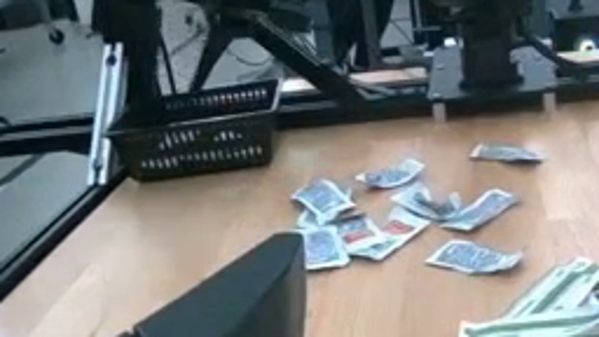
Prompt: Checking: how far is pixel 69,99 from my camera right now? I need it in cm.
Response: About 323.8 cm.

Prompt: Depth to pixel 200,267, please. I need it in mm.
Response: About 537 mm.

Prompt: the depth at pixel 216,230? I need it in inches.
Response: About 23.1 in.

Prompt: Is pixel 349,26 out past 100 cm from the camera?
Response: Yes.

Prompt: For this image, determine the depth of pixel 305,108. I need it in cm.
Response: About 78.3 cm.

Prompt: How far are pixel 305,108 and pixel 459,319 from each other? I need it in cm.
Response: About 40.1 cm.

